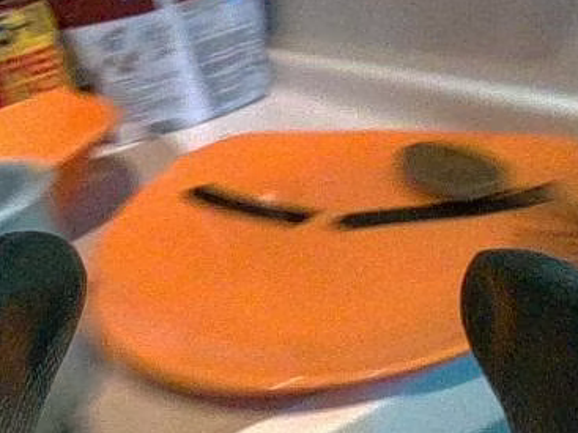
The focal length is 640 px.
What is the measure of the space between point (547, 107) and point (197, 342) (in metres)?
0.198

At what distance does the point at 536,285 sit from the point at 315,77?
1.346 feet

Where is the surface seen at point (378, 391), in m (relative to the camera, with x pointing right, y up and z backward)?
(0.028, -0.055, -0.206)

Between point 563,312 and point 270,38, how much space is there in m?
0.486

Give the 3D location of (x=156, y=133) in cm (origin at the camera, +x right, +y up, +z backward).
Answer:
(-10.3, 6.4, -49.0)

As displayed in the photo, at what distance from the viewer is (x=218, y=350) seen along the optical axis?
0.220 m

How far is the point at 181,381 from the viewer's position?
210 mm

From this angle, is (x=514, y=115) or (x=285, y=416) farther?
(x=514, y=115)

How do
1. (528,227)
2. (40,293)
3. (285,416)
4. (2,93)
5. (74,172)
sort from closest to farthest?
(40,293) < (285,416) < (528,227) < (74,172) < (2,93)

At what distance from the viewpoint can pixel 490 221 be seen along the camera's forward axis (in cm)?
27.3

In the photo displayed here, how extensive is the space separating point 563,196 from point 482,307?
0.195 metres

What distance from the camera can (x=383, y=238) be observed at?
0.904ft

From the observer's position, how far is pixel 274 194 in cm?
33.3

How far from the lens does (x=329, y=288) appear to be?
249 millimetres

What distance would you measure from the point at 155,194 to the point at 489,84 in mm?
186

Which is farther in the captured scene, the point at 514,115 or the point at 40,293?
the point at 514,115

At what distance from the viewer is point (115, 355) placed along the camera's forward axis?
0.773 feet

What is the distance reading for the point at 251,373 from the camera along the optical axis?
20.5 cm

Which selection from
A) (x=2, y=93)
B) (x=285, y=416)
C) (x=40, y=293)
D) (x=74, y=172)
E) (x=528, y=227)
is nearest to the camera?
(x=40, y=293)

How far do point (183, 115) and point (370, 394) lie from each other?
335 mm

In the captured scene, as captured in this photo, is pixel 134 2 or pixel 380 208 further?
pixel 134 2

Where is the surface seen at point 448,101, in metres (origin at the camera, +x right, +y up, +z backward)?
(0.087, 0.063, -0.365)

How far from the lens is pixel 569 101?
30.6 cm
